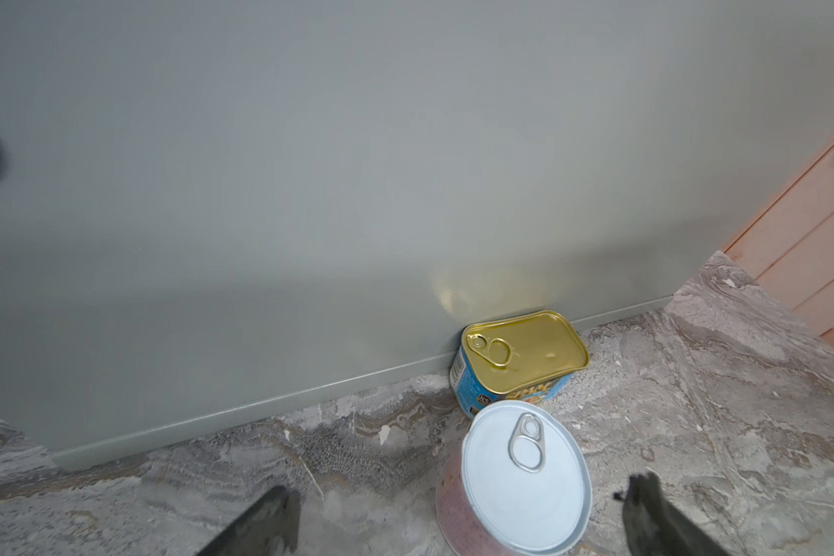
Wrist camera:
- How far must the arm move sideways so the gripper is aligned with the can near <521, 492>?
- Should be 36 mm to the right.
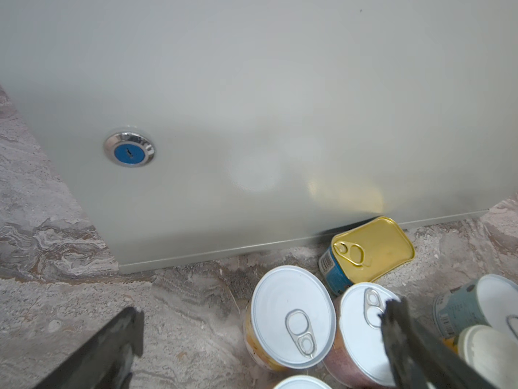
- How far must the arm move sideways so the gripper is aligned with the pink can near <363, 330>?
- Should be 93 mm to the right.
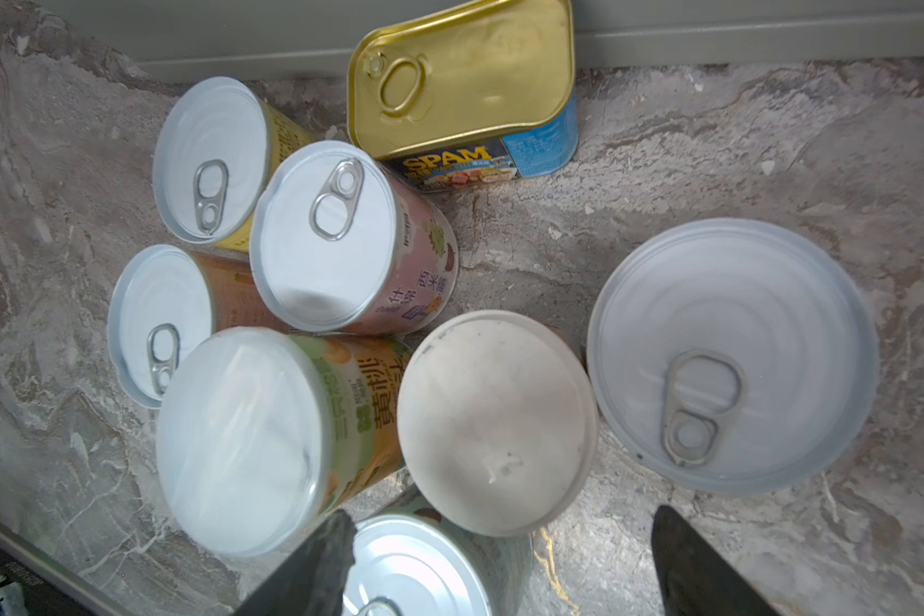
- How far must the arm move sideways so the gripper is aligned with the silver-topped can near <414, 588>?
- Should be 29 mm to the left.
